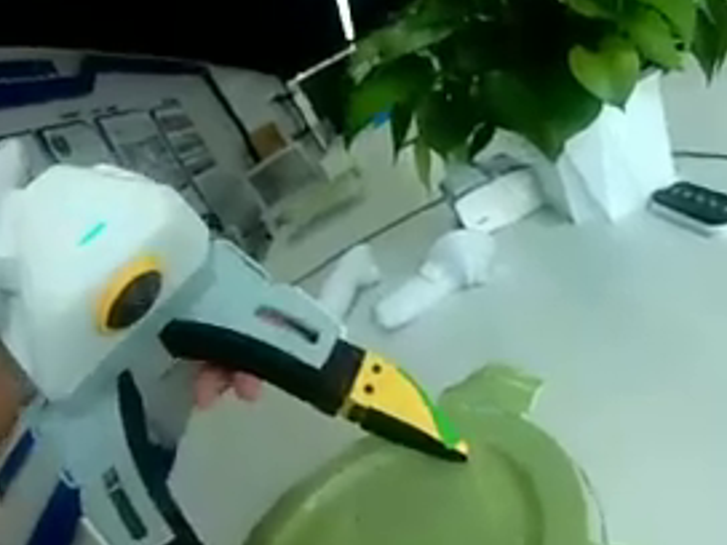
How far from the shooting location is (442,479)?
8.37 inches

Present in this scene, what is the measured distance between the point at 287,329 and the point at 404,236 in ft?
1.984

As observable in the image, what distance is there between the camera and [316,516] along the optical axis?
235 millimetres

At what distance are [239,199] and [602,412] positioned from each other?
5.401 m

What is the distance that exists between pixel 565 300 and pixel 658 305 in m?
0.084

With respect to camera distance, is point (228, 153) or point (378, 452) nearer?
point (378, 452)

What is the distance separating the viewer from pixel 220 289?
0.215 meters

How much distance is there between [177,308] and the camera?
200mm

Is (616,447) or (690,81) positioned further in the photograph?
(690,81)

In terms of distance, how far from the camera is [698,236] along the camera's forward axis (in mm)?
408

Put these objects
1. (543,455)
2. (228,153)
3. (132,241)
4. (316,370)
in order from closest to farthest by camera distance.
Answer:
(132,241) < (543,455) < (316,370) < (228,153)

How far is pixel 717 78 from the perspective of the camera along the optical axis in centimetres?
86.5

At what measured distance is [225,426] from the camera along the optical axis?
23.03 inches

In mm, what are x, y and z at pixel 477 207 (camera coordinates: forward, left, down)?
(626, -123, -75)

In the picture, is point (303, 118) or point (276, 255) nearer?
point (276, 255)

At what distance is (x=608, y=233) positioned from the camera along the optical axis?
1.611 feet

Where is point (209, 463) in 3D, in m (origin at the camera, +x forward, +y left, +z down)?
(0.530, 0.160, 0.179)

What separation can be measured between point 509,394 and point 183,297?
0.448ft

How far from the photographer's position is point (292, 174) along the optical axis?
13.236 feet

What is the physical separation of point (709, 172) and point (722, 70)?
1.968 feet

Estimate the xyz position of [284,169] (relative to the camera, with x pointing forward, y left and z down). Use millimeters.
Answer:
(4025, 582, -751)

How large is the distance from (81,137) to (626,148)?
3.445m

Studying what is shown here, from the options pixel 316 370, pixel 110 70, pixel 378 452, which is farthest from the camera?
pixel 110 70
